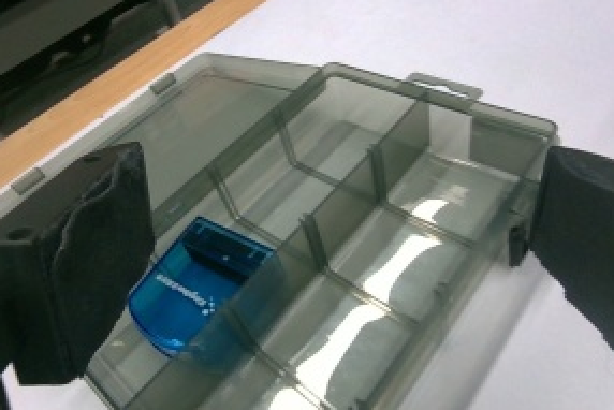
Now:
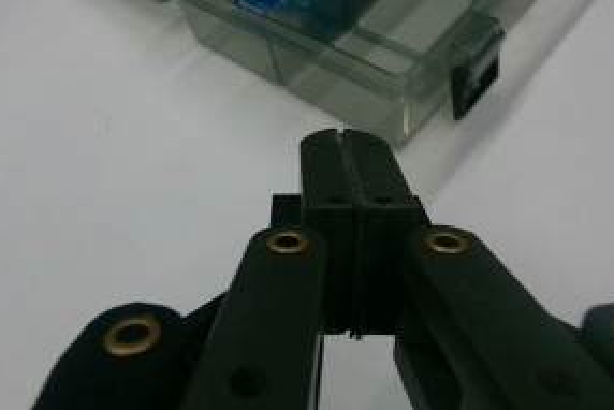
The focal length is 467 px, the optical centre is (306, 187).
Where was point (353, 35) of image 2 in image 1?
[256, 362]
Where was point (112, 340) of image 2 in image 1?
on the gripper
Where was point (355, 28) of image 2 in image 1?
[258, 353]
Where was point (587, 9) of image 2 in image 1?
[510, 337]
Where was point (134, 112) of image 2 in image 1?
out of view
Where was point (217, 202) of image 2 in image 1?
out of view
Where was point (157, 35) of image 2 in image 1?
hidden
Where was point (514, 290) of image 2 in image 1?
on the gripper
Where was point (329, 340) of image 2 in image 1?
out of view
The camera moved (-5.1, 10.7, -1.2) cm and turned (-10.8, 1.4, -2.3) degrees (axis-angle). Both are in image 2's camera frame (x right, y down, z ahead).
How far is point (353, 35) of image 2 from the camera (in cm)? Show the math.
In image 1: (256, 362)
Lens distortion: small
Without the rotation = (256, 362) rotated by (10.8, -1.4, 2.3) degrees = (242, 265)
Shift in y = 265 - 35 = 230 px
Pixels from centre = 265 - 187 = 78 px
Depth = (focal length * move down - pixels from centre * move ahead) / shift = (467 * 10.7 - 78 * (-1.2)) / 230 = (4996.9 - (-93.6)) / 230 = 5090.5 / 230 = 22.1 cm
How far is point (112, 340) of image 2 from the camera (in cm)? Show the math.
In image 1: it moves with the camera, so can't triangulate
Estimated depth ≈ 6.0 cm
